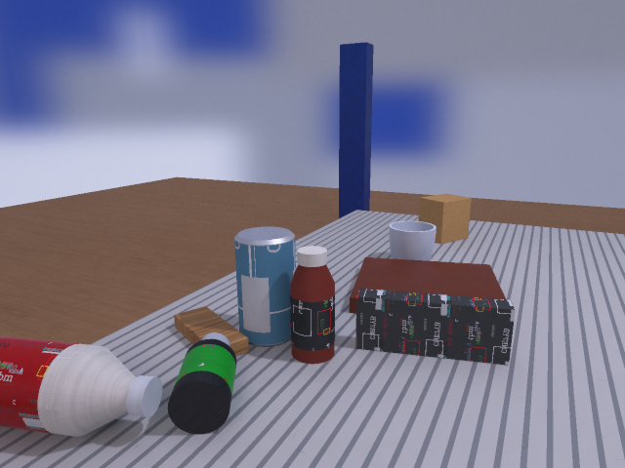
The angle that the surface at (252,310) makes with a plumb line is 0°.
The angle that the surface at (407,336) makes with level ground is 90°.
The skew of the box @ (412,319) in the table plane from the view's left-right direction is 13°.
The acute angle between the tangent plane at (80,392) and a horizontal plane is 63°.
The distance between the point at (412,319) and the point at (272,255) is 6.2 inches.
